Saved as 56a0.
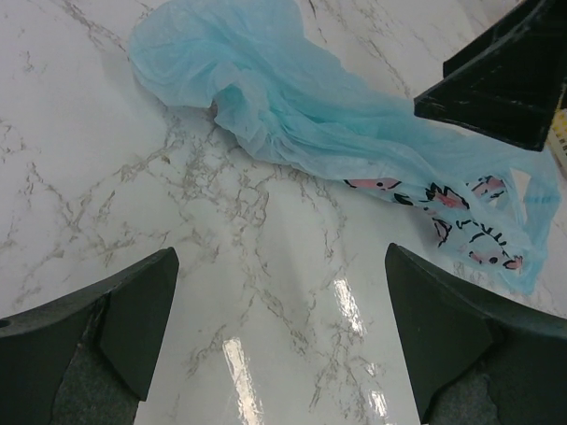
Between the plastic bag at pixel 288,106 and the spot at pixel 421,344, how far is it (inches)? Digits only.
8.9

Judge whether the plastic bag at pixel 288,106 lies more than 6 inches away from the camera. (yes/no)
yes

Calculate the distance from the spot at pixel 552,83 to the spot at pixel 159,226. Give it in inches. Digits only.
10.0

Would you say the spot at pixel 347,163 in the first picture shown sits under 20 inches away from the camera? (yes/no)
yes

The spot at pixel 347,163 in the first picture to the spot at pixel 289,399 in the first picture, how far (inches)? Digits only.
7.2

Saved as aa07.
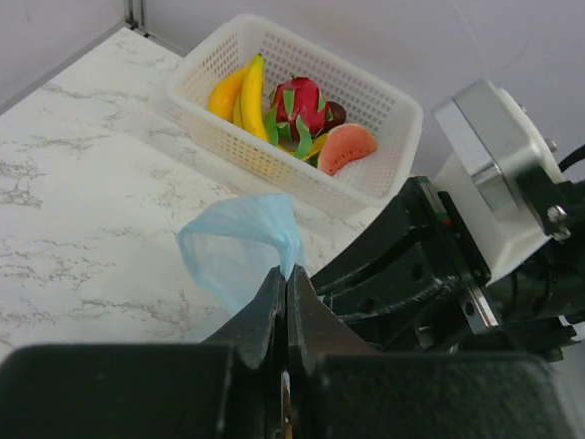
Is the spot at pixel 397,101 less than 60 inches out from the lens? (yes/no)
yes

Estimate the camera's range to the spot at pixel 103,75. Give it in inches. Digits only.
24.9

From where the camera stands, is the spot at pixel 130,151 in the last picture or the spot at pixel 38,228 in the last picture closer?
spot at pixel 38,228 in the last picture

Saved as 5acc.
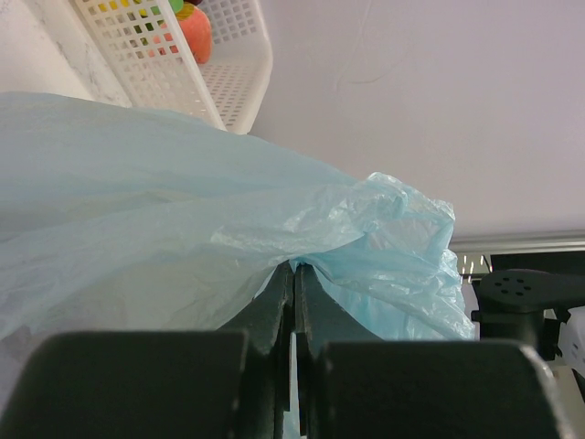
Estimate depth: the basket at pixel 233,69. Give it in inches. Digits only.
20.0

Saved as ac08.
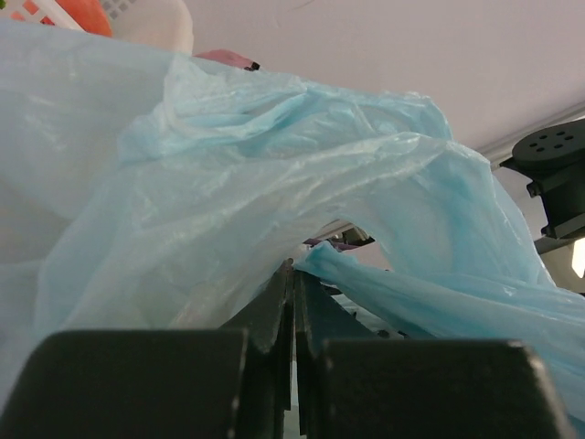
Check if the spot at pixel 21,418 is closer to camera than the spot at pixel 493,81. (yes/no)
yes

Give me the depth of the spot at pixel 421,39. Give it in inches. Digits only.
20.1

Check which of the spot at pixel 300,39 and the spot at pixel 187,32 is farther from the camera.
spot at pixel 300,39

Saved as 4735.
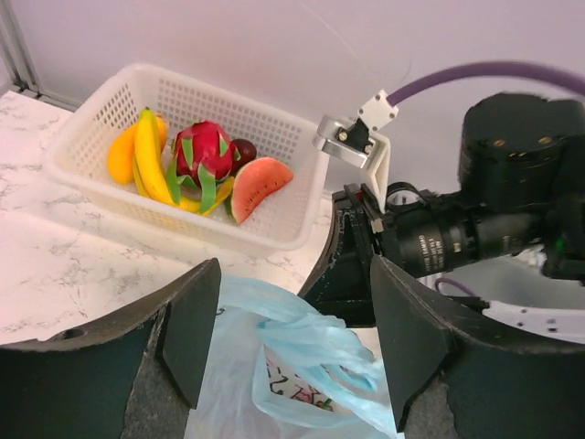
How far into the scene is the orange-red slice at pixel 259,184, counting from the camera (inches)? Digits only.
23.3

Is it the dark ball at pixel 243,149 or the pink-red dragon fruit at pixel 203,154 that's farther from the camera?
dark ball

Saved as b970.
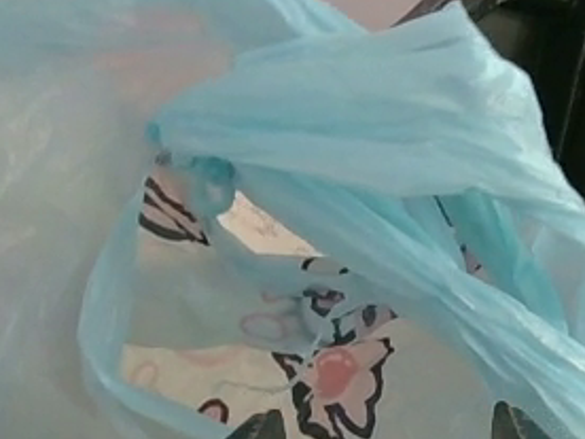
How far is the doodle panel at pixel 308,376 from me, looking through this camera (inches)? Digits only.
9.8

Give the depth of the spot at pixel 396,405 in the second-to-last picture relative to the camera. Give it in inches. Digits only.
4.4

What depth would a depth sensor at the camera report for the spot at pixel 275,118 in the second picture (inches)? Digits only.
22.7

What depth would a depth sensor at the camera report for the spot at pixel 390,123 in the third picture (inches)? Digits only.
23.8

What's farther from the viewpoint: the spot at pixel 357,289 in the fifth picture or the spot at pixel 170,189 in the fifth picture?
spot at pixel 170,189 in the fifth picture

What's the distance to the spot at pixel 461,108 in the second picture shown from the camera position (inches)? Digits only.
5.9

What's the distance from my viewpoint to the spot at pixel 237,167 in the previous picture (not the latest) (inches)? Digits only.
23.0

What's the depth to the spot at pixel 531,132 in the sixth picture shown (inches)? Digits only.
5.7

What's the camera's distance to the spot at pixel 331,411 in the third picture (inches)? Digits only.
1.2

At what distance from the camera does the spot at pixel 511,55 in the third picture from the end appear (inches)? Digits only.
21.3

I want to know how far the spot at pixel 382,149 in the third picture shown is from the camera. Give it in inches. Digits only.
25.3

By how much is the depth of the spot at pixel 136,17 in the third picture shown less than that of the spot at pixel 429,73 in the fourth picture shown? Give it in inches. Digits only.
9.9

